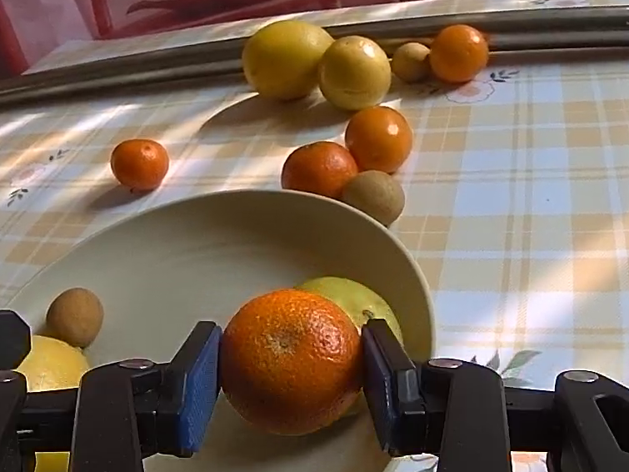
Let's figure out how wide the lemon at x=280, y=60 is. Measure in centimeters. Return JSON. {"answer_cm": 5.0}
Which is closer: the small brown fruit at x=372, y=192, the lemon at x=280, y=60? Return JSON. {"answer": "small brown fruit"}
